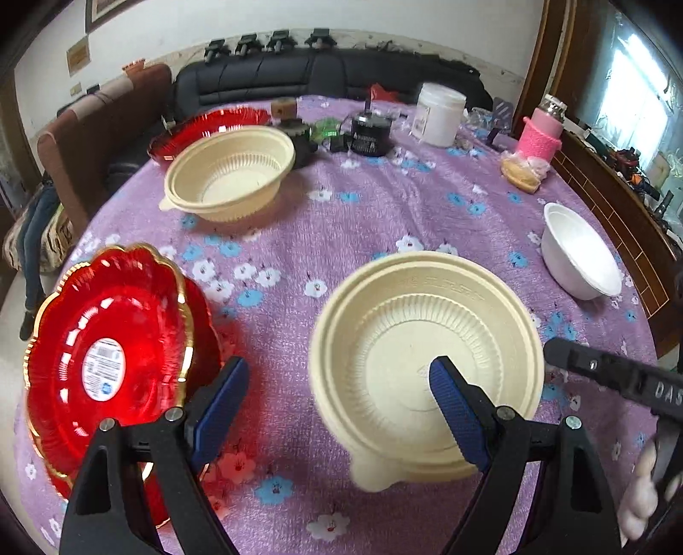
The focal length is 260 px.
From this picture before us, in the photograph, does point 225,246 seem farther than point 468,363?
Yes

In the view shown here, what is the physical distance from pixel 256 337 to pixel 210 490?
0.388ft

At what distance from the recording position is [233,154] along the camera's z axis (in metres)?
0.285

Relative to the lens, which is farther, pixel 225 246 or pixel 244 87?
pixel 244 87

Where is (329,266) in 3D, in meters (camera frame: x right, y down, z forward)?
(-0.009, -0.018, 0.228)

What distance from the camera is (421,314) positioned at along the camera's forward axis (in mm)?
188

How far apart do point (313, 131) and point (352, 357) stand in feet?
1.112

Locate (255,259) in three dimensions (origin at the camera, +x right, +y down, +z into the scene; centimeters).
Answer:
(-7.6, -2.5, 22.6)

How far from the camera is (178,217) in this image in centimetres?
25.3

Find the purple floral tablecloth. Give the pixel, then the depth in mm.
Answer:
(342, 222), 262 mm

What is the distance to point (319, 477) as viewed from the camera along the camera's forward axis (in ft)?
0.435

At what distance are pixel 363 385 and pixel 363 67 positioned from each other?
1.454 metres

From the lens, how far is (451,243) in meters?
0.258

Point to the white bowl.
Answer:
(576, 252)

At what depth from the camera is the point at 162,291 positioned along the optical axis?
135 millimetres

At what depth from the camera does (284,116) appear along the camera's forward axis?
0.275 metres

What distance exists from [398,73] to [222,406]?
152.6 centimetres

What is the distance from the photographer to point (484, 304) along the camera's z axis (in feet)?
0.559
